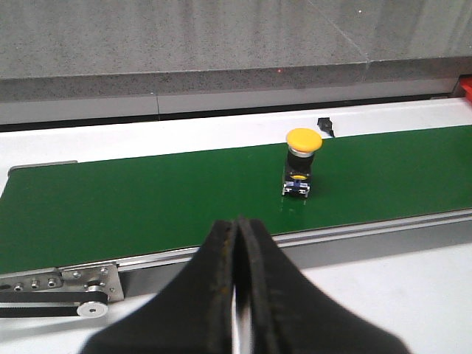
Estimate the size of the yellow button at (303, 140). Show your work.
Physical size ≈ 3.6 cm
Opposite edges: (286, 140), (321, 140)
Size in the image = 321 - 286 = 35 px
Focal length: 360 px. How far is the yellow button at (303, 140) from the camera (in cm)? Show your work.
Distance from the camera = focal length × physical size / size in the image = 360 × 3.6 / 35 = 37.0 cm
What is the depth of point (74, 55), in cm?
60.9
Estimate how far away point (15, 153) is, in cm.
56.3
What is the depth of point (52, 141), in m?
0.588
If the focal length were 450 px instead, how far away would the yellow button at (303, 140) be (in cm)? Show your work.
Distance from the camera = focal length × physical size / size in the image = 450 × 3.6 / 35 = 46.3 cm
